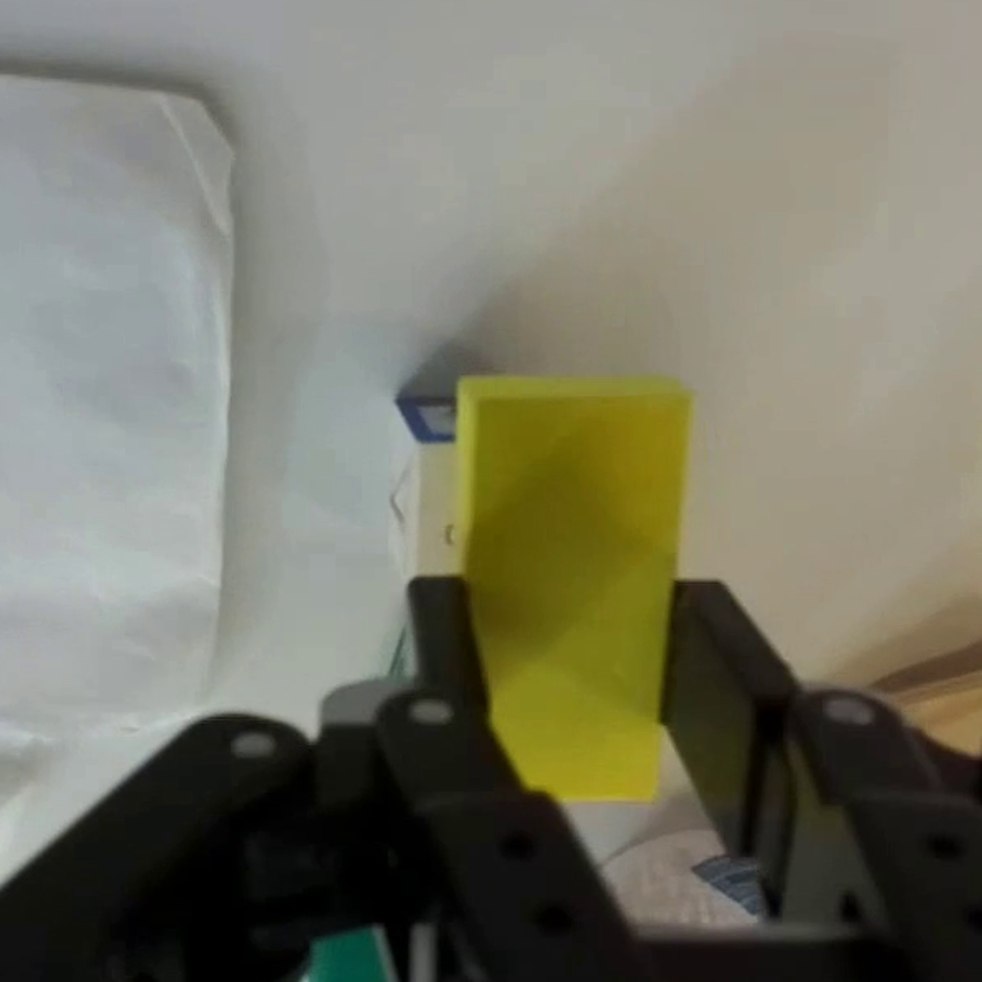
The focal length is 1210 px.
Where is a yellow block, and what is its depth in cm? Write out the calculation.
Position in the image: (573, 444)
Endpoints: (568, 798), (573, 379)
Size in the image = sqrt((573 - 568)^2 + (798 - 379)^2) = 419 px
True size: about 6.0 cm
Depth = focal length * true size / size in the image = 1210 * 6.0 / 419 = 17.3 cm
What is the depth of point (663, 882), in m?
0.273
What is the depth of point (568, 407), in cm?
15.8
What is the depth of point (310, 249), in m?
0.220
